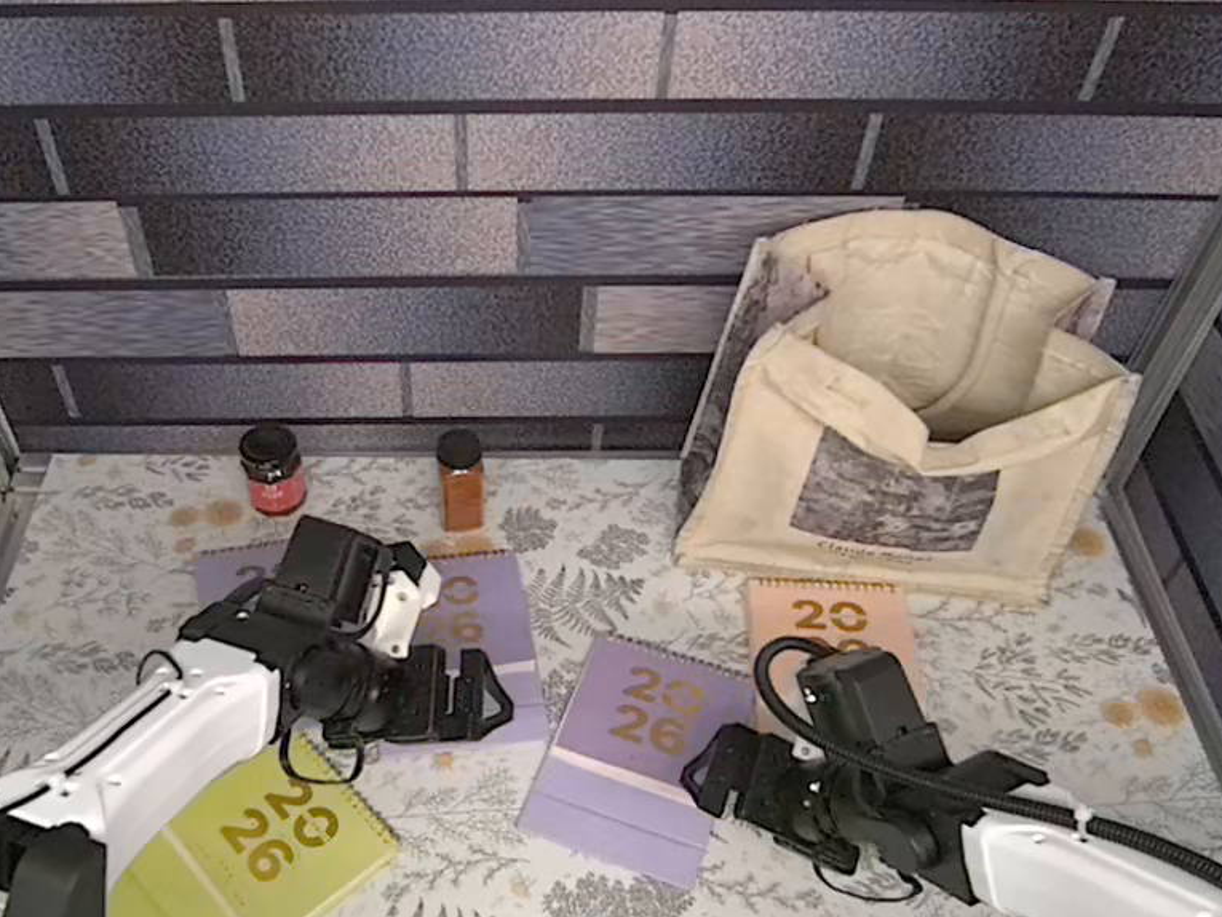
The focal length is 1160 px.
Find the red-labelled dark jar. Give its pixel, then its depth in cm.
(273, 470), 113.0 cm
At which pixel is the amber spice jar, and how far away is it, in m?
(459, 449), 1.107 m
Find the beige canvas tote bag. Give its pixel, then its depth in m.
(932, 400), 1.122 m
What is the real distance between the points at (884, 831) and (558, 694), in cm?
41.4
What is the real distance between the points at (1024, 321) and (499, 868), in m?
0.654
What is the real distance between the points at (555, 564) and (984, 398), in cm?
43.8
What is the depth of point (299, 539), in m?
0.741
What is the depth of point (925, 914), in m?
0.921
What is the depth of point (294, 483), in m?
1.143
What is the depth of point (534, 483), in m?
1.219
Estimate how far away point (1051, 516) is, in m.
1.043
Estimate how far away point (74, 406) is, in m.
1.227
